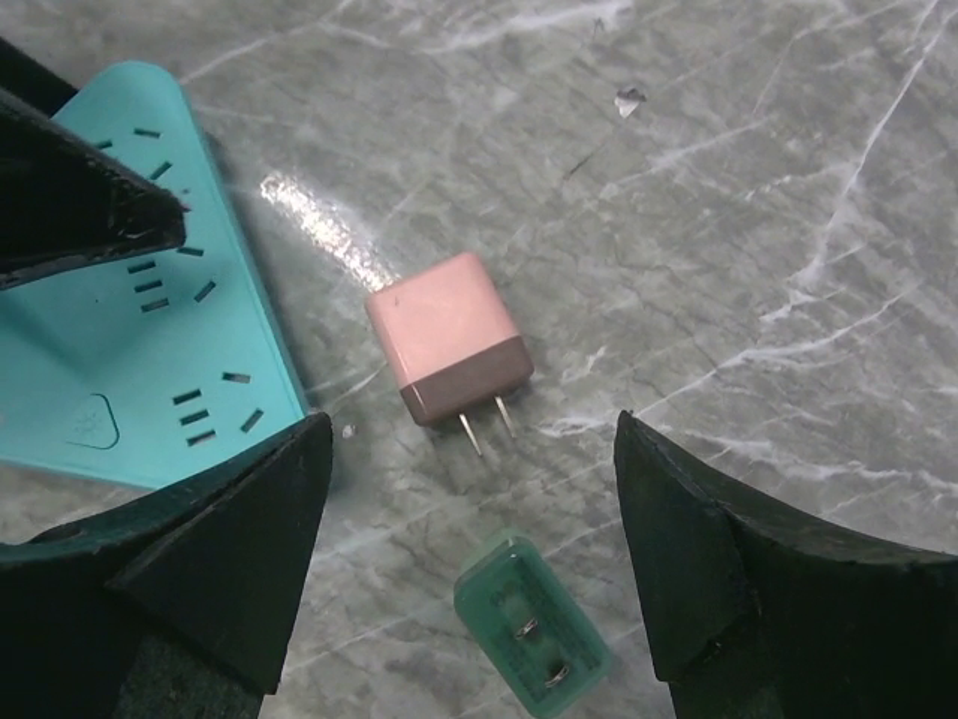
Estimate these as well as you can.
fingertip-to-teal socket block at (530, 628) lateral offset: right: 1.6 centimeters
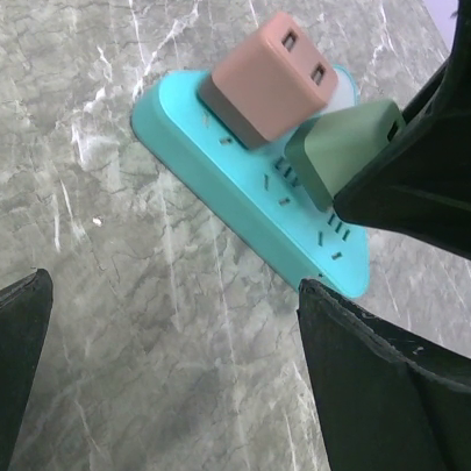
fingertip-to-plug at (275, 80) lateral offset: right: 3.8 centimeters
